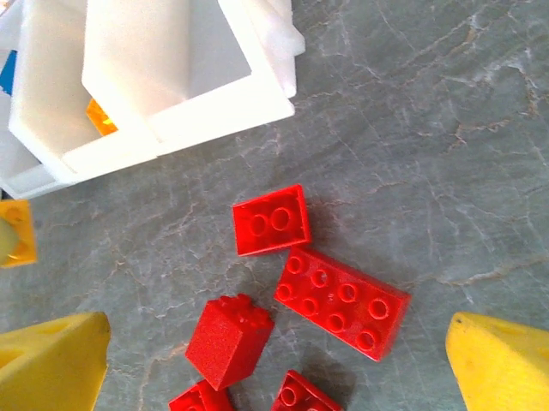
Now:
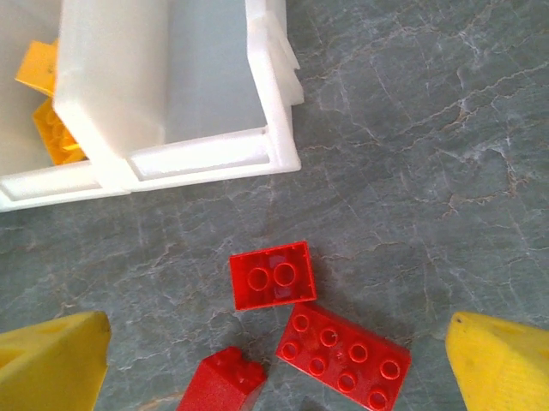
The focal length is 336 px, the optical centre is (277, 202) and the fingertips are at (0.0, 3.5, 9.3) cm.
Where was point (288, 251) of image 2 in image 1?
[283, 196]
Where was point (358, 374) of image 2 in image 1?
[347, 315]
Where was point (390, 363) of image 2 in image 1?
[379, 302]
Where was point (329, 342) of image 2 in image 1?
[320, 282]
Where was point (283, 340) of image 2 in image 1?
[279, 282]
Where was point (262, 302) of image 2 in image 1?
[261, 247]
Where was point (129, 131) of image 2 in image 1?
[151, 101]
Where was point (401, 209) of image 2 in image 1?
[404, 147]
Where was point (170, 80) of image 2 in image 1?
[192, 54]
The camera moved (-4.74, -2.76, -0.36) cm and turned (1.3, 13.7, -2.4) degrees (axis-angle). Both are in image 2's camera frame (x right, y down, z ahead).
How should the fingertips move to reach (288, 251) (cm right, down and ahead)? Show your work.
In image 1: (283, 196)
Lens distortion: small
Corrected for the turn = (283, 196) rotated by (-1.3, -13.7, 2.4) degrees = (202, 202)
Disparity in x = 202 − 288 = -86 px
Pixels from centre = 202 − 277 = -75 px
Depth = (focal length × move right − pixels from centre × move ahead) ÷ disparity = (336 × (-4.74) − (-75) × (-0.36)) ÷ (-86) = (-1592.64 − 27) ÷ (-86) = -1619.64 ÷ (-86) = 18.8 cm
Right of the camera = (x − centre x) × depth ÷ focal length = (288 − 277) × 18.8 ÷ 336 = 0.6 cm
Down from the camera = (y − centre y) × depth ÷ focal length = (251 − 202) × 18.8 ÷ 336 = 2.7 cm
Offset = (right, down, depth) − fingertips = (0.6, 2.7, 18.8) − (0.0, 3.5, 9.3) = (0.6, -0.8, 9.5) cm
Between the fingers? no
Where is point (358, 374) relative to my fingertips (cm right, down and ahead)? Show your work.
In image 1: (347, 315)
Lens distortion: small
Corrected for the turn = (347, 315) rotated by (-1.3, -13.7, 2.4) degrees = (261, 322)
Disparity in x = 261 − 358 = -97 px
Pixels from centre = 261 − 277 = -16 px
Depth = (focal length × move right − pixels from centre × move ahead) ÷ disparity = (336 × (-4.74) − (-16) × (-0.36)) ÷ (-97) = (-1592.64 − 5.76) ÷ (-97) = -1598.4 ÷ (-97) = 16.5 cm
Right of the camera = (x − centre x) × depth ÷ focal length = (358 − 277) × 16.5 ÷ 336 = 4.0 cm
Down from the camera = (y − centre y) × depth ÷ focal length = (374 − 202) × 16.5 ÷ 336 = 8.4 cm
Offset = (right, down, depth) − fingertips = (4.0, 8.4, 16.5) − (0.0, 3.5, 9.3) = (4.0, 4.9, 7.2) cm
Between the fingers? no
